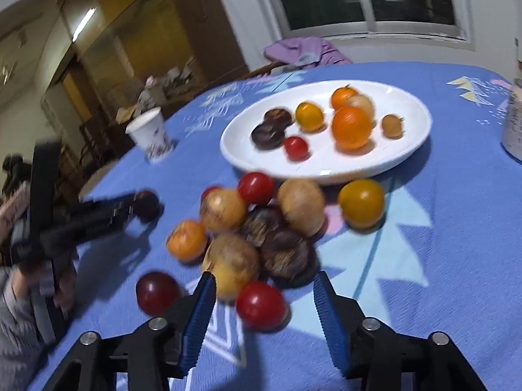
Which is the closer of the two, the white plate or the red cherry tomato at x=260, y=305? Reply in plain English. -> Pretty sure it's the red cherry tomato.
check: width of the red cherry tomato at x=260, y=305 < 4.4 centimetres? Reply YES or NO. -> YES
